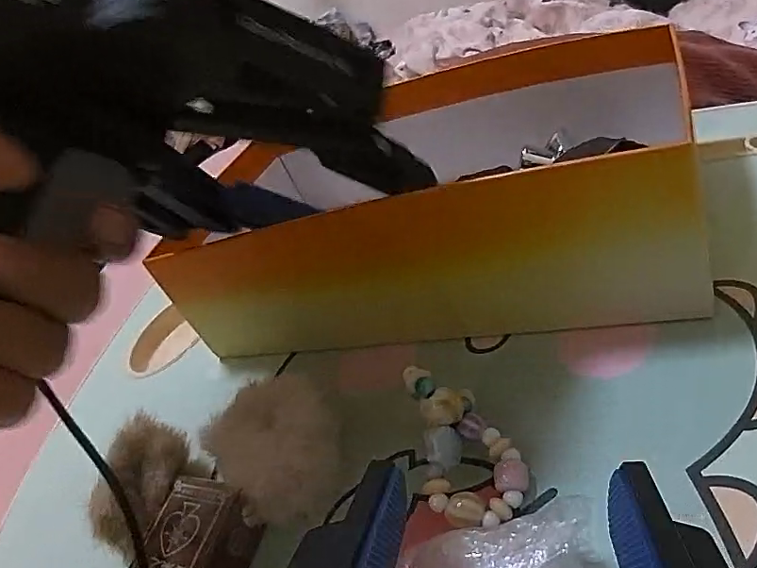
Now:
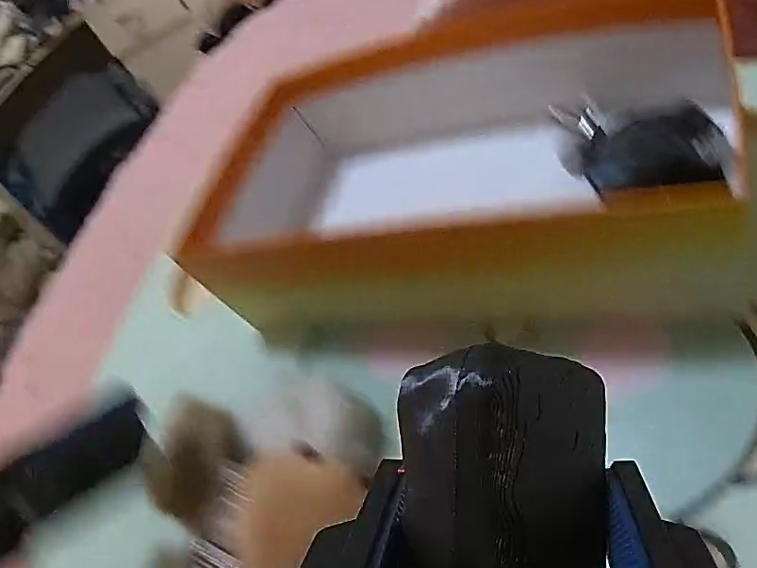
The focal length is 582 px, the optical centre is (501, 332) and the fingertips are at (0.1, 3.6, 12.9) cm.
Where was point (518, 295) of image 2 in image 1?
[490, 295]
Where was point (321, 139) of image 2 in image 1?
[298, 186]
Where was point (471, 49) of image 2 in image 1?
[439, 107]
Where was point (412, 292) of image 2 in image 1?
[385, 289]
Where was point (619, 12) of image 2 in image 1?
[579, 57]
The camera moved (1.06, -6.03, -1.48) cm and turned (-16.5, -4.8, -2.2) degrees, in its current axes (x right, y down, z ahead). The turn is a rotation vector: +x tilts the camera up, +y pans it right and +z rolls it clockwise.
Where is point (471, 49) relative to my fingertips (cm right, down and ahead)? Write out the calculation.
Match in image 1: (439, 107)
Lens distortion: noticeable, but triangulation still works here
Corrected for the turn = (439, 107) rotated by (16.5, 4.8, 2.2) degrees = (495, -117)
Shift in y = -117 - 49 = -166 px
Pixels from centre = -117 - 332 = -449 px
Depth = (focal length * move down - pixels from centre * move ahead) / shift = (582 * (-6.03) - (-449) * (-1.48)) / (-166) = (-3509.46 - 664.52) / (-166) = -4173.98 / (-166) = 25.1 cm
Right of the camera ~ -1.4 cm
Down from the camera ~ -13.3 cm
Offset = (right, down, depth) - fingertips = (-1.4, -13.3, 25.1) - (0.1, 3.6, 12.9) = (-1.5, -16.9, 12.2) cm
Between the fingers? no
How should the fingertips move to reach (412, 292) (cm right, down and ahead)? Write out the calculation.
Match in image 1: (385, 289)
Lens distortion: small
Corrected for the turn = (385, 289) rotated by (16.5, 4.8, 2.2) degrees = (434, 110)
Shift in y = 110 - 292 = -182 px
Pixels from centre = 110 - 332 = -222 px
Depth = (focal length * move down - pixels from centre * move ahead) / shift = (582 * (-6.03) - (-222) * (-1.48)) / (-182) = (-3509.46 - 328.56) / (-182) = -3838.02 / (-182) = 21.1 cm
Right of the camera = (x - centre x) * depth / focal length = (412 - 501) * 21.1 / 582 = -3.2 cm
Down from the camera = (y - centre y) * depth / focal length = (292 - 332) * 21.1 / 582 = -1.5 cm
Offset = (right, down, depth) - fingertips = (-3.2, -1.5, 21.1) - (0.1, 3.6, 12.9) = (-3.3, -5.1, 8.2) cm
Between the fingers? no
